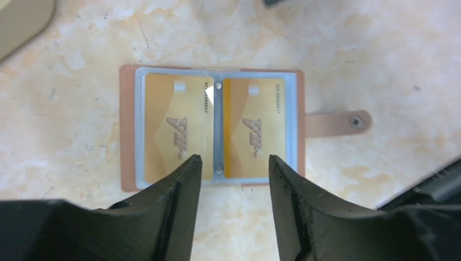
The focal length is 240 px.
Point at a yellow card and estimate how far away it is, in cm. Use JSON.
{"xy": [253, 96], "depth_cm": 20.0}
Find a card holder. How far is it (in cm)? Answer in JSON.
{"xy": [226, 115], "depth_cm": 19.7}
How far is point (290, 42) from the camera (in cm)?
21.6
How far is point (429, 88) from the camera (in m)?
0.24
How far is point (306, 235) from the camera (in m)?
0.07
